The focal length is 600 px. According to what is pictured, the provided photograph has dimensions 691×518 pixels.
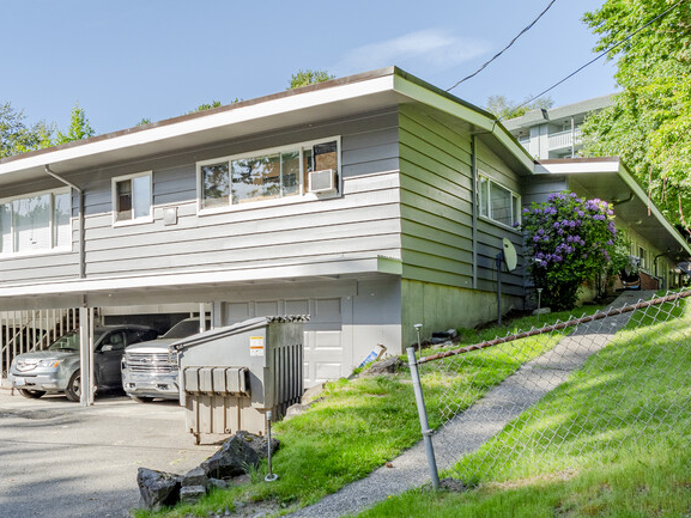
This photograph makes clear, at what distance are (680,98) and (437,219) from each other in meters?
8.51

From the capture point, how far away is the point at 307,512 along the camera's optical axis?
4.57m

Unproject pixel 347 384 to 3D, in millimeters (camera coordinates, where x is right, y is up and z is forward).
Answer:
(33, -1672, 7969)

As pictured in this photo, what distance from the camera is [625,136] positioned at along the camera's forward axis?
2261 cm

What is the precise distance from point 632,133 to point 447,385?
1864cm

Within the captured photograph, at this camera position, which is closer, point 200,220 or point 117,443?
point 117,443

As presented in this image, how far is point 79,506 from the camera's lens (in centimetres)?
542

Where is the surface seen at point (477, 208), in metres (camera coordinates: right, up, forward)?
(2.78, 1.06, 12.61)

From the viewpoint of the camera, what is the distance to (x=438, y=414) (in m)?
6.66

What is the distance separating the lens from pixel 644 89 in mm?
15912

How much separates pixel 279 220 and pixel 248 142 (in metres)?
1.65

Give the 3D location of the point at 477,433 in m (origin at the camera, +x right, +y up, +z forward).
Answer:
(1.33, -1.77, 6.04)

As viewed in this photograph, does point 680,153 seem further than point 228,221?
Yes

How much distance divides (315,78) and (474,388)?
29.7 m

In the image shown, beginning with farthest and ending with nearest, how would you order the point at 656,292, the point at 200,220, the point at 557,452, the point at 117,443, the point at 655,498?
1. the point at 656,292
2. the point at 200,220
3. the point at 117,443
4. the point at 557,452
5. the point at 655,498

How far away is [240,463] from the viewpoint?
5.50 m

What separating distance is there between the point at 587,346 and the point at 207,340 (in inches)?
232

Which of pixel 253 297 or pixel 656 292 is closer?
pixel 253 297

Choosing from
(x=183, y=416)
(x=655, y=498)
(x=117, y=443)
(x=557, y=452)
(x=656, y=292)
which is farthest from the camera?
(x=656, y=292)

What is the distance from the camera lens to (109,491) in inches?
231

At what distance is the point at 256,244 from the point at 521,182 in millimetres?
7985

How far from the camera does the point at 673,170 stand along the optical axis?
1595cm

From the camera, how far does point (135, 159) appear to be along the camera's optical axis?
12669 millimetres
